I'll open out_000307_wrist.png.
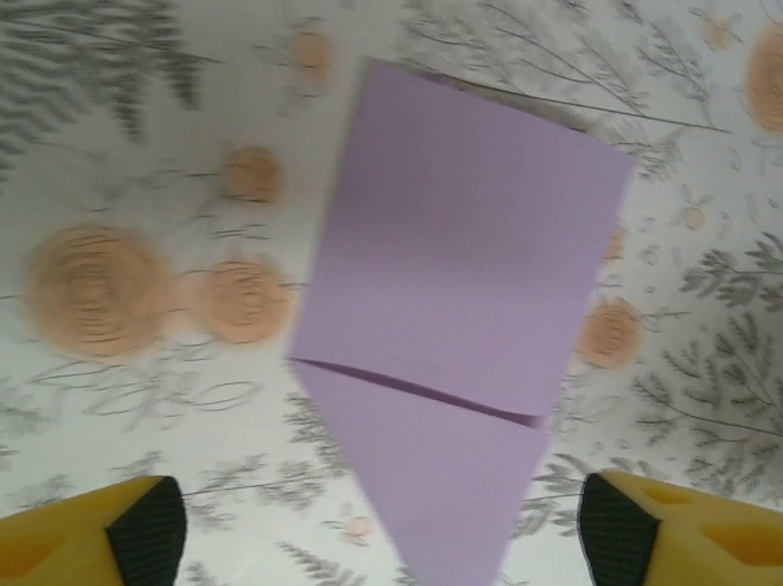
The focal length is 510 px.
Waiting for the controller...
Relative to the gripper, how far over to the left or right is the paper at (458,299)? With respect to the gripper tips, the lateral displacement of the paper at (458,299) is 3.0 cm to the right.
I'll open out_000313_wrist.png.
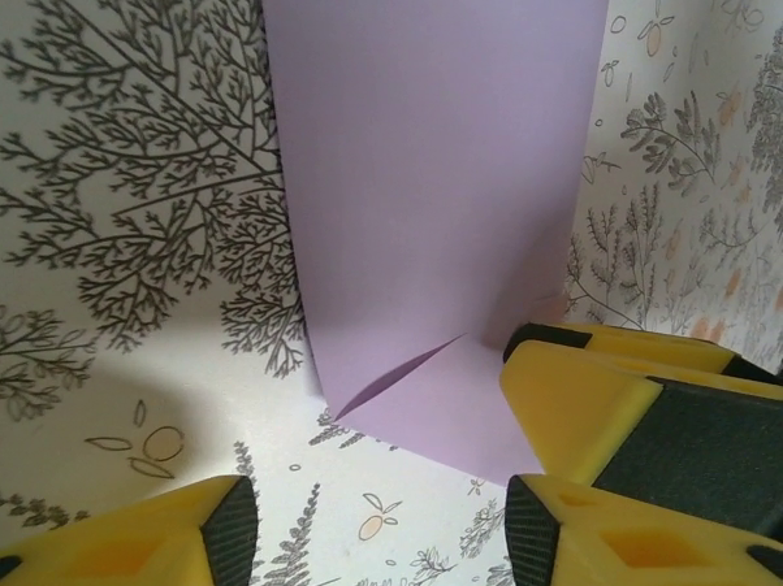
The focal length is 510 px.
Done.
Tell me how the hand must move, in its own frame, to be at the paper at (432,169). The displacement from the fingertips to the paper at (432,169) in the end-effector frame is 1.2 cm to the right, 5.0 cm up and 5.1 cm forward.
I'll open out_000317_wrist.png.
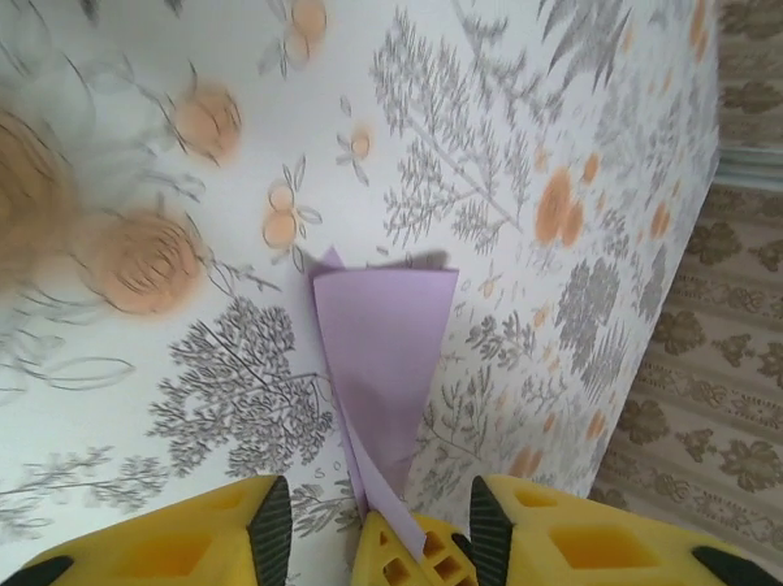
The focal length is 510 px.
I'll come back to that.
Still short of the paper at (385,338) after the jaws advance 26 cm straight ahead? No.
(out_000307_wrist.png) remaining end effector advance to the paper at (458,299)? Ignoring sideways offset, the paper at (458,299) is ahead of the fingertips along the tool axis by 10.0 cm.
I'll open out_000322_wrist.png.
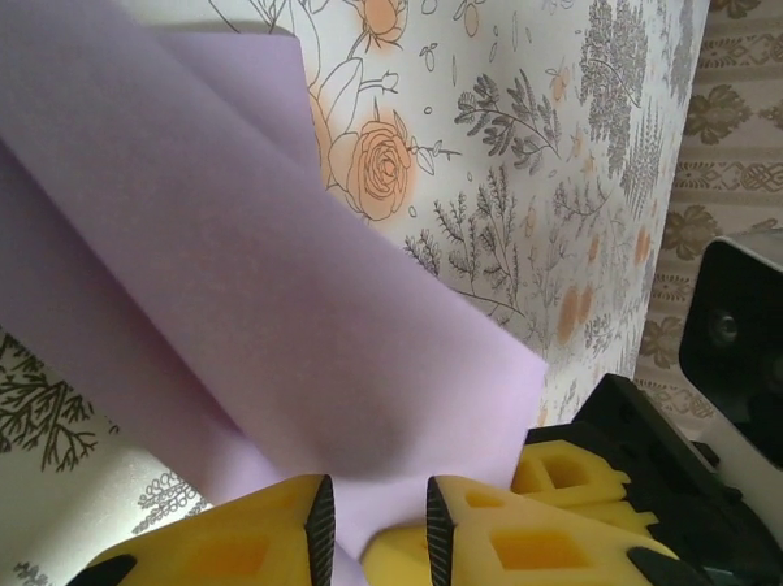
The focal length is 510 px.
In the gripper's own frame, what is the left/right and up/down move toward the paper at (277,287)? To center the paper at (277,287) on the tool axis, the gripper moves 1.8 cm to the left and 3.8 cm up.
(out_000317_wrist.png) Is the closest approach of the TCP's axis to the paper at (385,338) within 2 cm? No.
